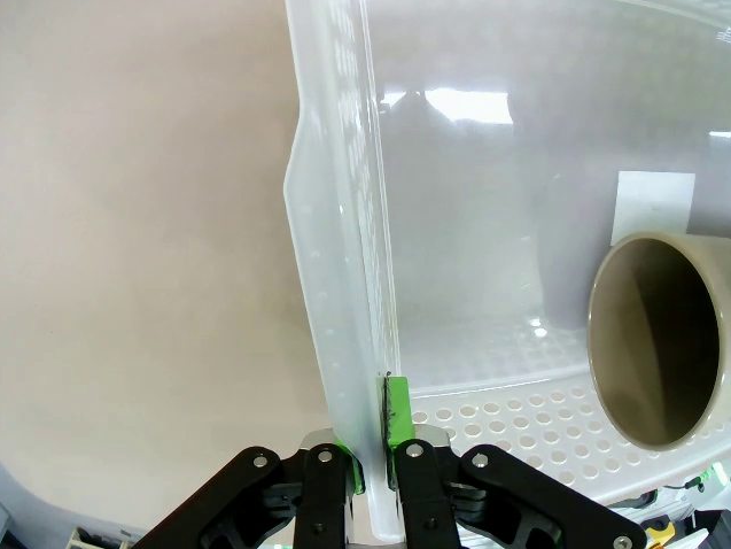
Question: Does the gap between the lens and the tan cup at pixel (658, 345) exceed 0.1 m? Return a boolean.
Answer: true

Question: How far off is the basket at pixel (343, 276) from whoever took this picture (m)? Number only.
Answer: 0.089

Question: Is point (482, 293) nearer the camera than point (476, 134), or is it the reverse?
Answer: point (476, 134)

Question: Guess how far point (625, 140) is from the lens. Report lengths in m. Number only.
Answer: 0.148

